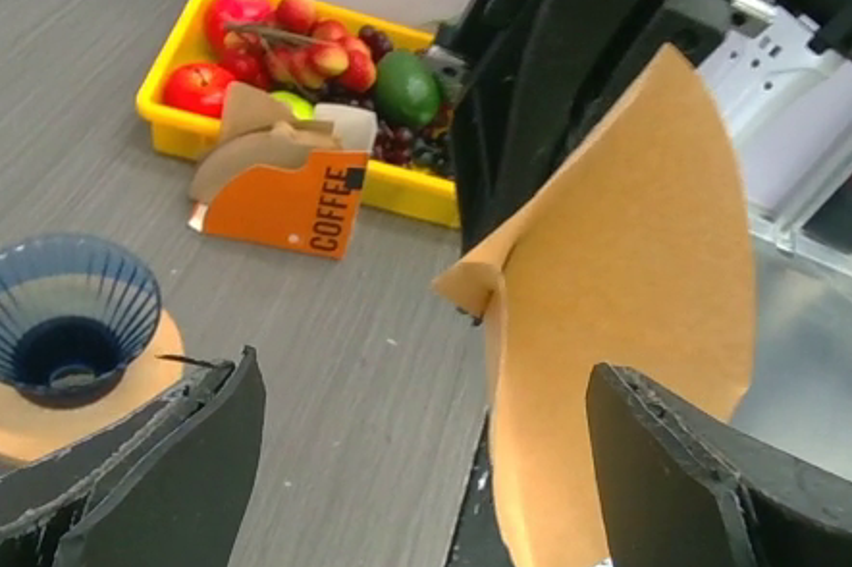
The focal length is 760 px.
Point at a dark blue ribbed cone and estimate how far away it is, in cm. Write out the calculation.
Position in the image: (51, 317)
Opposite edges: (14, 386), (96, 237)
Apparent span = sqrt((96 - 14)**2 + (386 - 237)**2) = 170 px
Physical span ~ 8.8 cm
Distance = focal length * physical span / apparent span = 760 * 8.8 / 170 = 39.3 cm
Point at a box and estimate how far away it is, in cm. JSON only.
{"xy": [415, 193], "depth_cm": 72.1}
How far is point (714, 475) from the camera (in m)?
0.088
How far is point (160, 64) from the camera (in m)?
0.701
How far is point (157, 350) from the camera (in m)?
0.429
